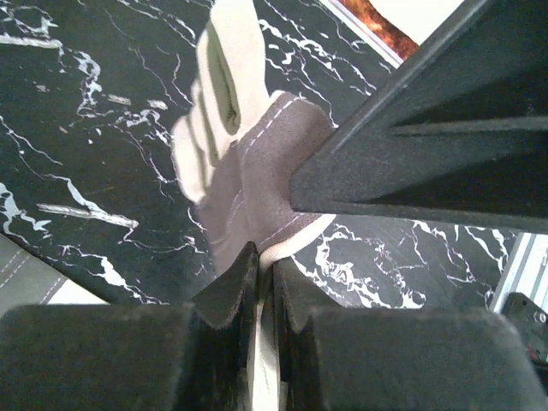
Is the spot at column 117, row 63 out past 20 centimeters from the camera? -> Yep
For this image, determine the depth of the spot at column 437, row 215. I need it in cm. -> 8.3 centimeters
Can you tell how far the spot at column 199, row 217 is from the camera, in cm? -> 31.2 centimeters
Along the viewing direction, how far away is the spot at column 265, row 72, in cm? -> 36.3 centimeters
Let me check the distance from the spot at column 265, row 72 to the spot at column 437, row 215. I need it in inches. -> 12.6 inches
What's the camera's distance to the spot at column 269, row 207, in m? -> 0.125 meters
